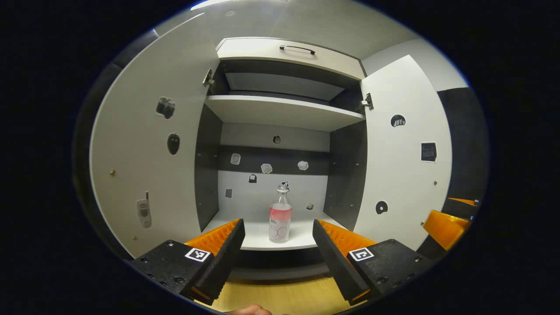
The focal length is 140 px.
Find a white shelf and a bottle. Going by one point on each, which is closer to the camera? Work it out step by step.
White shelf: at (280, 112), depth ≈ 41.6 cm
Bottle: at (280, 214), depth ≈ 33.0 cm
Compare the depths: 33.0 < 41.6
Closer: bottle
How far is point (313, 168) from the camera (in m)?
0.57
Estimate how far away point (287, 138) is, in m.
0.57
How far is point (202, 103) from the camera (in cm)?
28.3
